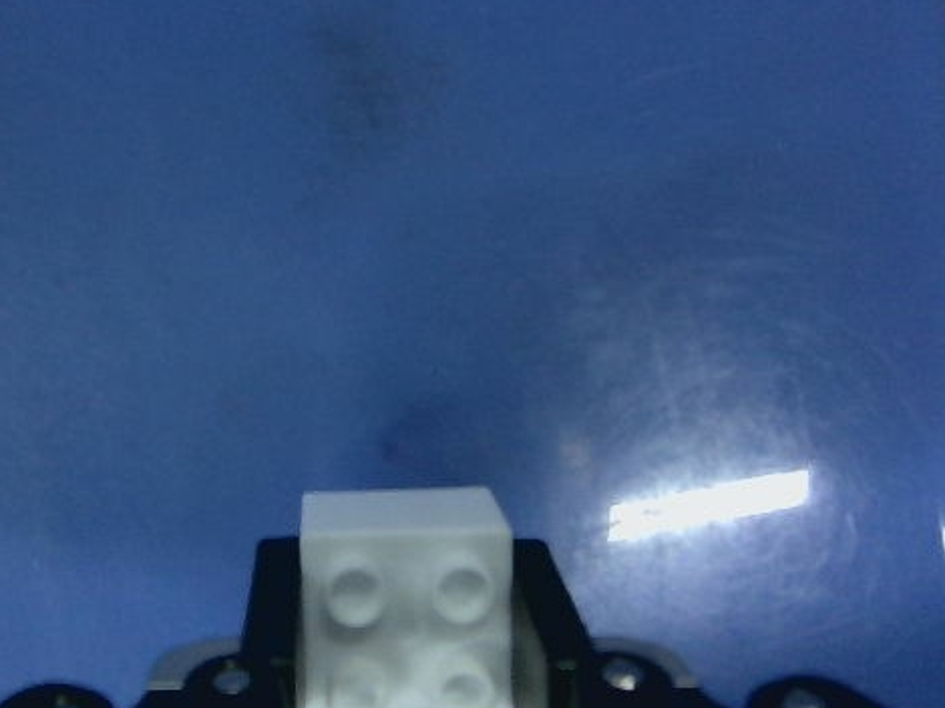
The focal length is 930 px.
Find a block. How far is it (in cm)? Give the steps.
Position in the image: (407, 570)
Endpoints: (302, 609), (509, 609)
Size in pixels = 509 − 302 = 207 px
Real size ≈ 3.0 cm
Distance from the camera = focal length × real size ÷ size in pixels = 930 × 3.0 ÷ 207 = 13.5 cm
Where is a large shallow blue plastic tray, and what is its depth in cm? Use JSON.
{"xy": [194, 147], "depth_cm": 16.6}
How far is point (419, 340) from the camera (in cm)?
16.7
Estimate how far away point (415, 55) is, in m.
0.166
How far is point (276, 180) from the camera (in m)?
0.166
